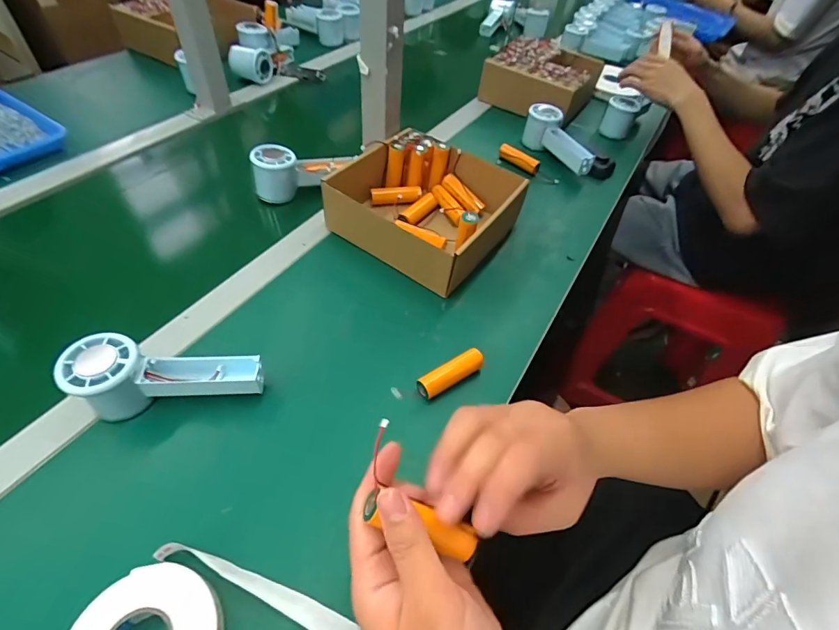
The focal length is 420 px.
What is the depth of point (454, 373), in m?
0.409
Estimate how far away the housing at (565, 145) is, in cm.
69.8
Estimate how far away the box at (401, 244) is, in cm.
54.4
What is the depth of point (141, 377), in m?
0.339
